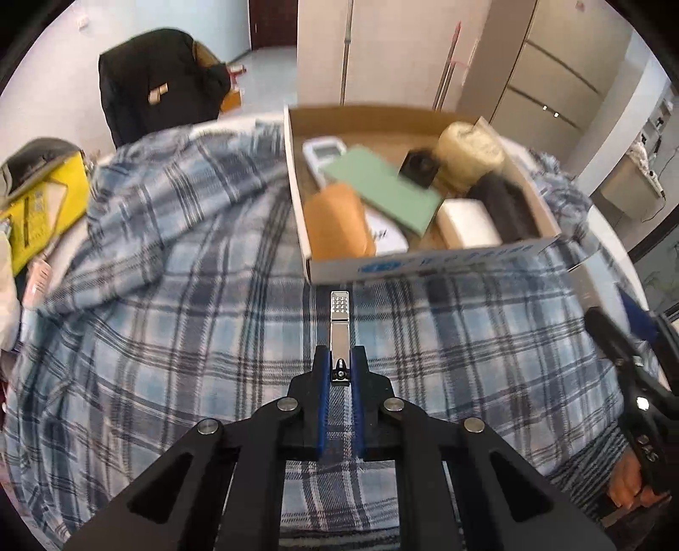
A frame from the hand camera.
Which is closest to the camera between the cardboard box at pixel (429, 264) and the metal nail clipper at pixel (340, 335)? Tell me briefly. The metal nail clipper sits closer.
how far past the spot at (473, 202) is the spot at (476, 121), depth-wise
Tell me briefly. The spot at (476, 121) sits 1.7 inches further back.
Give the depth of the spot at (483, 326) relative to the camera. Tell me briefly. Somewhere near 7.0 inches.
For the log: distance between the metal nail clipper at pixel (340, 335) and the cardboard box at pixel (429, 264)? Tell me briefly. Around 3.5 inches, point to point.
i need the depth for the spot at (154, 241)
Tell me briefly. I'd say 6.9 inches.
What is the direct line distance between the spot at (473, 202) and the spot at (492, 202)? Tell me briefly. They're about 0.7 inches apart.
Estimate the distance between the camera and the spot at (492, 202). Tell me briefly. About 7.6 inches.
